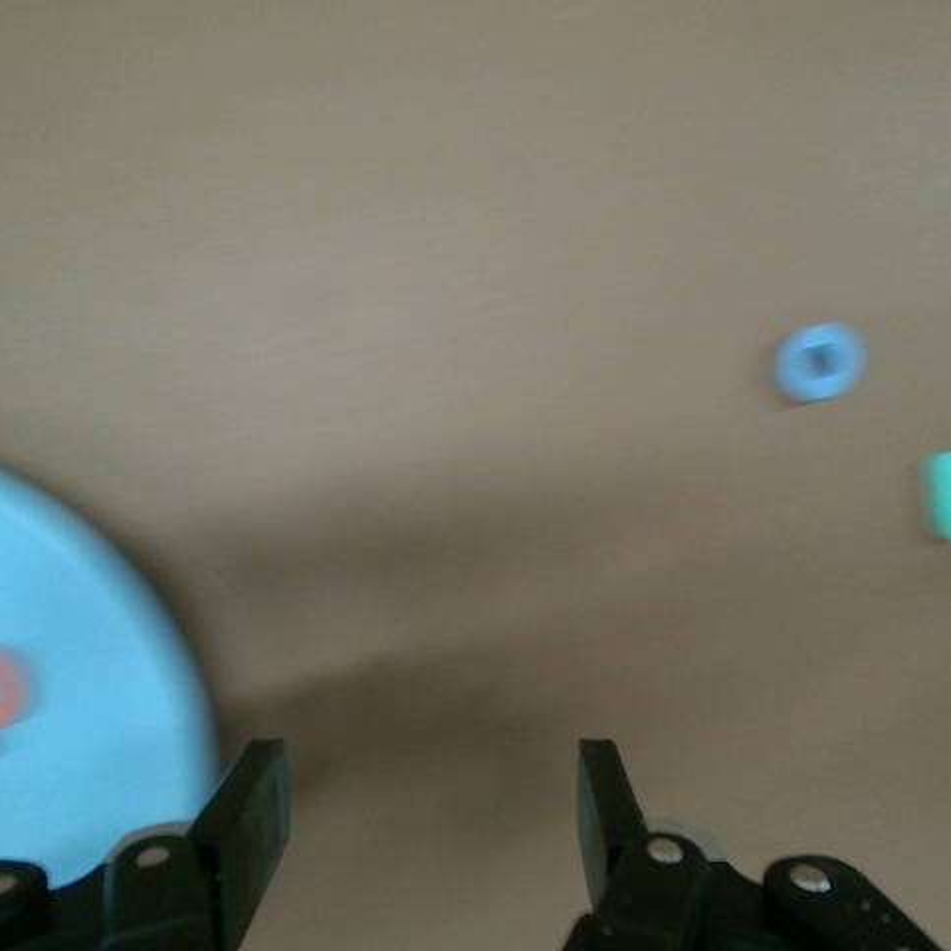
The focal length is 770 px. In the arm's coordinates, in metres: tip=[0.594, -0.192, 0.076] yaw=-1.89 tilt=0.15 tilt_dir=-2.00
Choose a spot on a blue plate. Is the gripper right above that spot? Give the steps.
Blue plate: pixel (26, 712)
Where the gripper would land: (409, 652)
Offset right in the image ≈ -0.111 m
Offset up in the image ≈ -0.008 m
Image right, in the arm's axes = (cos(yaw), sin(yaw)) = (cos(-1.89), sin(-1.89)) = (-0.314, -0.949)
Image up, in the arm's axes = (-sin(yaw), cos(yaw)) = (0.949, -0.314)
Move = offset right · image right + offset up · image up = -0.111 · (-0.314, -0.949) + (-0.008) · (0.949, -0.314) = (0.027, 0.108) m
Target = tip + move = (0.594, -0.192) + (0.027, 0.108) = (0.621, -0.084) m
Distance to move = √(0.027² + 0.108²) = 0.111 m
Lined up (within 0.02 m)? 0.111 ≥ 0.02, so no
